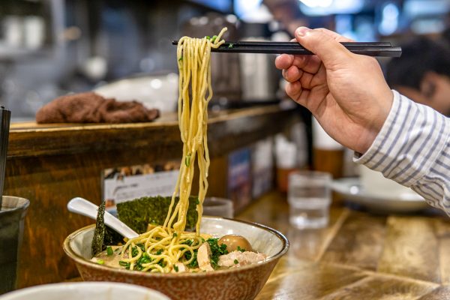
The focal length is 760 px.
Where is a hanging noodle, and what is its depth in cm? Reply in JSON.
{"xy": [195, 149], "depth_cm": 72.5}
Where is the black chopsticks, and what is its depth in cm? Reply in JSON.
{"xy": [300, 49], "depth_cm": 72.6}
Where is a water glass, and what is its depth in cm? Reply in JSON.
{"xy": [309, 199], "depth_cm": 117.4}
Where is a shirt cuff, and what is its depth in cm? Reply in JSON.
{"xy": [406, 142], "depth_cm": 73.1}
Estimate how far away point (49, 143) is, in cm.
76.6
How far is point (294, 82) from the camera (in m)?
0.834
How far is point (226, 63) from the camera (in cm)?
127.1
